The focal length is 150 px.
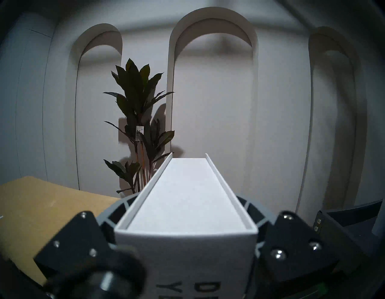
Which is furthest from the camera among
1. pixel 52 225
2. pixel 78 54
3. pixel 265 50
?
pixel 78 54

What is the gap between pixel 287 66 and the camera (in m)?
1.12

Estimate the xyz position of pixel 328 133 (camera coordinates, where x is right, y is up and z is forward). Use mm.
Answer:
(1441, 155, 1293)

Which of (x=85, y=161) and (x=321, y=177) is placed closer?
(x=321, y=177)

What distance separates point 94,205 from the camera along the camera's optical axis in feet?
1.60

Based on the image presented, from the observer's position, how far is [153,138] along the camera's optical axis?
4.346ft

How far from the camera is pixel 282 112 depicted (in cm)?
118.1

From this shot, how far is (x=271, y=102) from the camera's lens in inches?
46.66

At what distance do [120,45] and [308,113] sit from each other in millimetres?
2049

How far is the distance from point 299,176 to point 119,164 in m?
1.68

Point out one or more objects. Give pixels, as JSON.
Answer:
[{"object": "book", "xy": [187, 198]}]

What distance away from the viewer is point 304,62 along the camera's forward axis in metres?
1.09

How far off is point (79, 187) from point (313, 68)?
10.362 feet

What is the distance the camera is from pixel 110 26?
135.3 cm

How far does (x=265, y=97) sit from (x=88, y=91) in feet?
6.42

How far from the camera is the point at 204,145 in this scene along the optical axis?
1509 mm

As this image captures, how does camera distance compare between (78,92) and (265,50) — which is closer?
(265,50)

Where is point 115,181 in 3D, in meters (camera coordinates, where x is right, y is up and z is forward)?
(-0.894, -0.393, 1.710)
